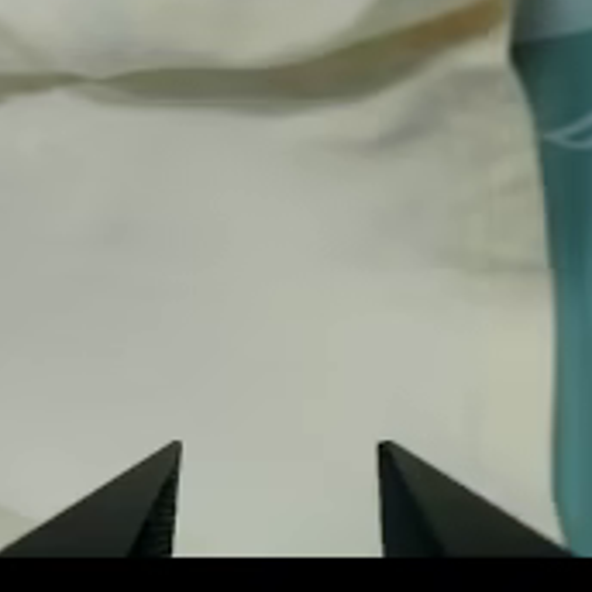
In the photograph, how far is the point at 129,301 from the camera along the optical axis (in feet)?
0.975

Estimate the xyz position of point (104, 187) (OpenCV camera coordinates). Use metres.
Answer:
(-0.069, -0.039, 0.284)

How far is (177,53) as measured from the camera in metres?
0.241

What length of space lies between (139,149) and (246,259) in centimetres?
5.4

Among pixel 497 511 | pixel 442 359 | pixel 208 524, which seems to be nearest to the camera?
pixel 497 511

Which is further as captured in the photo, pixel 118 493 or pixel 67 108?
pixel 67 108

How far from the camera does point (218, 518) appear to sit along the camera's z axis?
308mm

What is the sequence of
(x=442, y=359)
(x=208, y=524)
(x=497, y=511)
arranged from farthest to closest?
(x=208, y=524) → (x=442, y=359) → (x=497, y=511)

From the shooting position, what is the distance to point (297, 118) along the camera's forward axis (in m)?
0.226

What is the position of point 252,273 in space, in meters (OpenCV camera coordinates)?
(-0.014, -0.007, 0.256)

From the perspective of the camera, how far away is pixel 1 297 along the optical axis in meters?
0.345

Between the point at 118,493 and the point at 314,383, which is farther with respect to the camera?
the point at 314,383

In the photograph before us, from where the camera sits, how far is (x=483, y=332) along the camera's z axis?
0.704 ft

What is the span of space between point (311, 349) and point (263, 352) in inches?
0.82

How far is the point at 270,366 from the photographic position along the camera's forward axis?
0.265m

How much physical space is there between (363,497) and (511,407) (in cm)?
6.7

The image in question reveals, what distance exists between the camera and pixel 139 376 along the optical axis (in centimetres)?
30.8

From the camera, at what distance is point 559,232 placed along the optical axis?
19.3cm

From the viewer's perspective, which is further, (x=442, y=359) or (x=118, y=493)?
(x=442, y=359)

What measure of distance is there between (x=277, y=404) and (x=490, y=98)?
12.7 centimetres

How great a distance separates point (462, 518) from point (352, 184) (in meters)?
0.106

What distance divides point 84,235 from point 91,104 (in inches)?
2.02

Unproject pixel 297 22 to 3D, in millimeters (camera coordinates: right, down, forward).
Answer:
(0, -73, 213)
